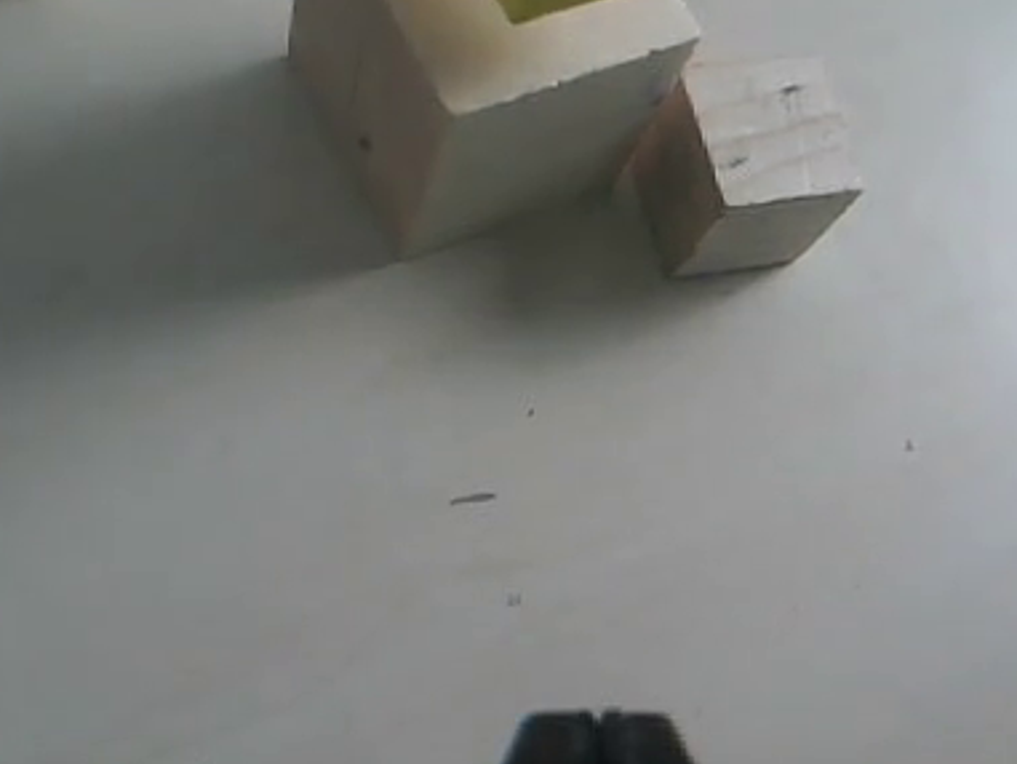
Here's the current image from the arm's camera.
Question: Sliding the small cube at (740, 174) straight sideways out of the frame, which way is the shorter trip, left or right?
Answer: right

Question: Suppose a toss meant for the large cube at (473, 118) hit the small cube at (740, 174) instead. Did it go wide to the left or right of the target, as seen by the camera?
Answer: right

